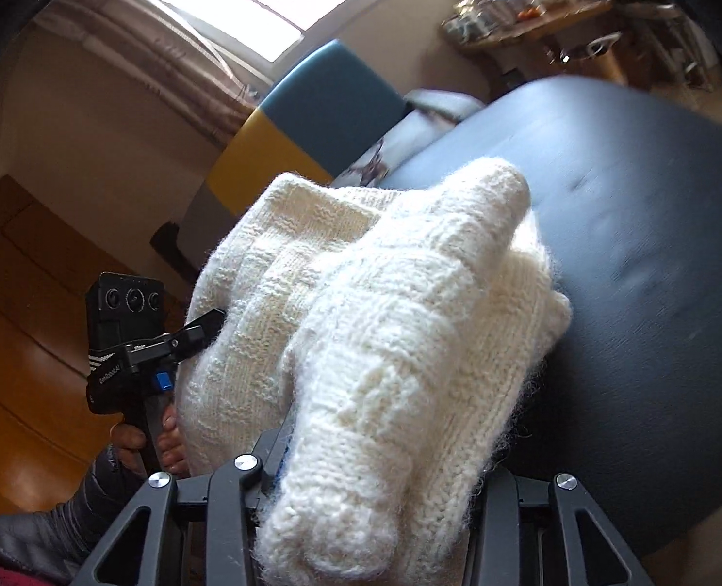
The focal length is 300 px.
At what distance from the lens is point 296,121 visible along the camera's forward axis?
91.3 centimetres

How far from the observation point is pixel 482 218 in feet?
0.27

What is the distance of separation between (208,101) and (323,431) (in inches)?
52.04

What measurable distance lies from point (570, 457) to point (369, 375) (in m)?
0.13

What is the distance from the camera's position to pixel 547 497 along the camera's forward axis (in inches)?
2.29

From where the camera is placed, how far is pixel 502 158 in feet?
0.99

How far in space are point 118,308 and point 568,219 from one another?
1.163 feet

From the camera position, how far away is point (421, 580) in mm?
57

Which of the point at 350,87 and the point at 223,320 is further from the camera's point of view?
the point at 350,87

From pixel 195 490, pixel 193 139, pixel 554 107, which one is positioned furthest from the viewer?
pixel 193 139

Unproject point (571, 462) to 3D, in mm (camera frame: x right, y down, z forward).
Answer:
(111, 84, 108)

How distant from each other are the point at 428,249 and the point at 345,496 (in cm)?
6.6

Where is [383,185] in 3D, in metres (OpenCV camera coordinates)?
(0.040, -0.192, 0.511)

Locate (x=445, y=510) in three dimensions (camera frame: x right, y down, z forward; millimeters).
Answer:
(23, 56, 61)

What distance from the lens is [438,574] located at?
0.189ft

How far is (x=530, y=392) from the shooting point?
15.2 cm

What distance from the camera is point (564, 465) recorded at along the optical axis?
0.363ft

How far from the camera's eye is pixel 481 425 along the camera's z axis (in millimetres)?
72

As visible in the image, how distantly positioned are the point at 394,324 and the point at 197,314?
0.12 meters

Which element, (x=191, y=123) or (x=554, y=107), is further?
(x=191, y=123)

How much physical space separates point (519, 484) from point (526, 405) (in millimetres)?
98

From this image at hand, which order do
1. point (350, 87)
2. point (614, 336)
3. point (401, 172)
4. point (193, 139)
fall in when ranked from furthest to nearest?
1. point (193, 139)
2. point (350, 87)
3. point (401, 172)
4. point (614, 336)

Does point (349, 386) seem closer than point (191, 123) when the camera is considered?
Yes
